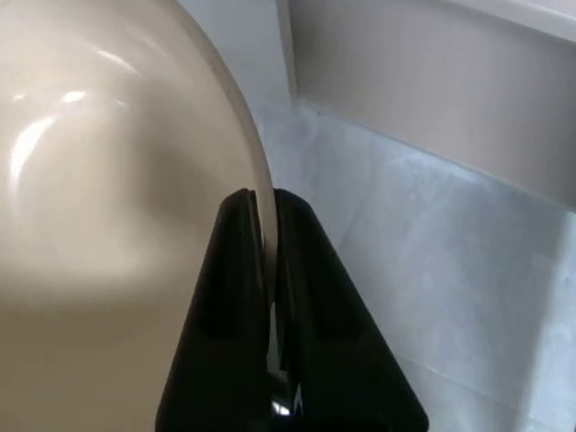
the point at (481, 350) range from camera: 59.4 cm.
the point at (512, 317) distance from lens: 58.5 cm.
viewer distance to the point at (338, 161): 64.0 cm.
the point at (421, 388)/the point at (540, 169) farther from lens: The point at (421, 388).
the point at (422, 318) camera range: 61.0 cm.
